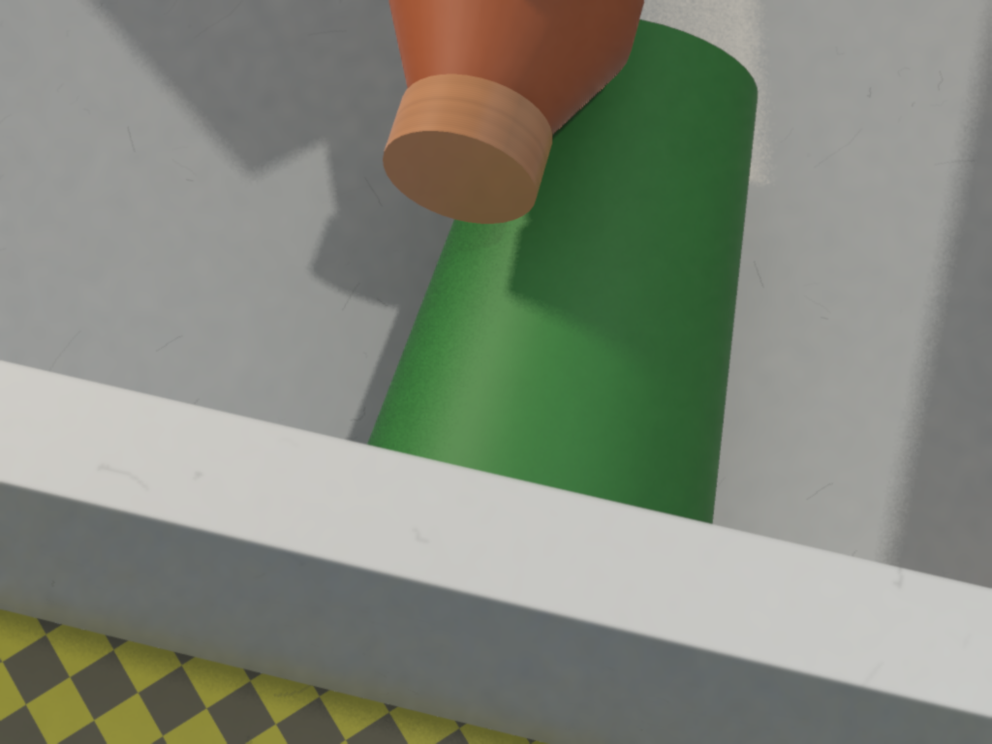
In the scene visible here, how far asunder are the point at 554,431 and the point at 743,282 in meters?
0.103

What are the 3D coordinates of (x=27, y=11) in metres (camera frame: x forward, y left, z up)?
(0.469, 0.119, 0.092)

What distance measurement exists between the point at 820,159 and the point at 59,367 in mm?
191

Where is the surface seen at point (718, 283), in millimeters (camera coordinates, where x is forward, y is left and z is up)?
(383, -46, 18)

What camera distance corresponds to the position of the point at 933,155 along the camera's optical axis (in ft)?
1.468

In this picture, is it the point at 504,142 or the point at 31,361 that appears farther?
the point at 31,361

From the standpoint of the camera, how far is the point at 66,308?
44.7 centimetres

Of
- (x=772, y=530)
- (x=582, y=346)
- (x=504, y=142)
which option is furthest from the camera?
(x=772, y=530)

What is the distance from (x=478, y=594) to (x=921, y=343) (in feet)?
0.831

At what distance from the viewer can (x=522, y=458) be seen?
35.4cm

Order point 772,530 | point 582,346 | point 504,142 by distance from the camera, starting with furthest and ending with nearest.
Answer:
1. point 772,530
2. point 582,346
3. point 504,142

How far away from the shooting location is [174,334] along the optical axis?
1.456 feet

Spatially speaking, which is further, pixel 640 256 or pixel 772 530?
pixel 772 530

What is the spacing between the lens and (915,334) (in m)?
0.436

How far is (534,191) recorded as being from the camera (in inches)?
13.58

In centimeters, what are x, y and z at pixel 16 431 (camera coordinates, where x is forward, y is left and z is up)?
(21.3, 5.5, -0.7)

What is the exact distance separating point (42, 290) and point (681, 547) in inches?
10.95

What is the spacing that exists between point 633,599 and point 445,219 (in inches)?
9.96

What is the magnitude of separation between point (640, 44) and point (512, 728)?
0.487 feet

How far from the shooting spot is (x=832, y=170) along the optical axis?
448mm

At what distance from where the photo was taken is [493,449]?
35.5cm

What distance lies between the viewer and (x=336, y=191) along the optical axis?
45.2cm
